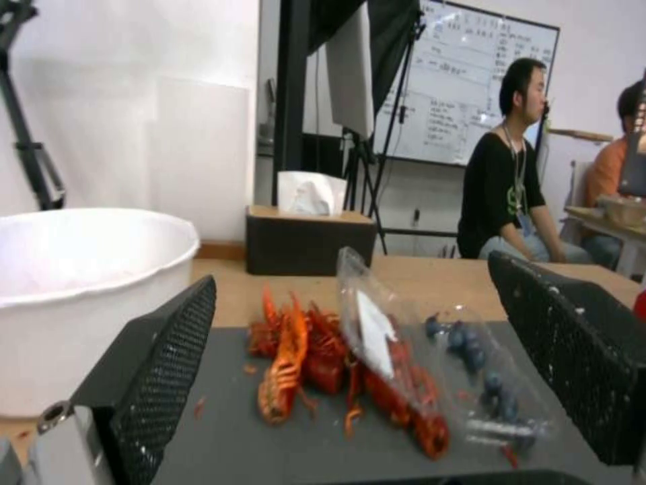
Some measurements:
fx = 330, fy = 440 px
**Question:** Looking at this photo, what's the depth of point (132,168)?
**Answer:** 57.4 centimeters.

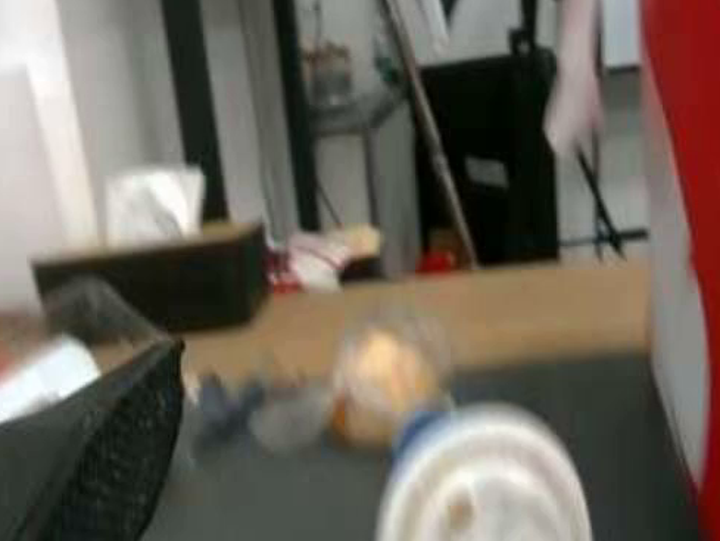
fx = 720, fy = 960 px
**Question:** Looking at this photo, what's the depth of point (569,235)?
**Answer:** 260.0 centimeters.

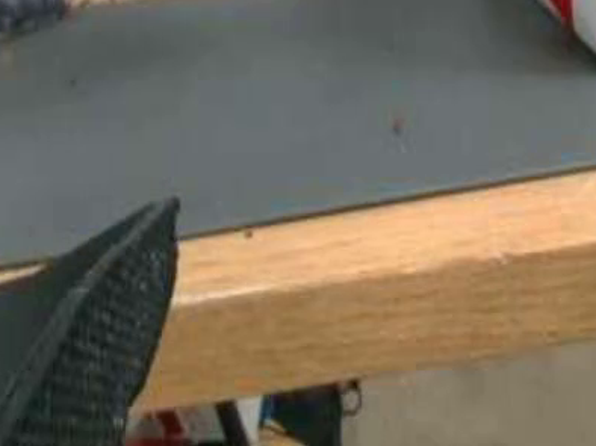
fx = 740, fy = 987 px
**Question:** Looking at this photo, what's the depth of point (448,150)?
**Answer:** 22.2 centimeters.

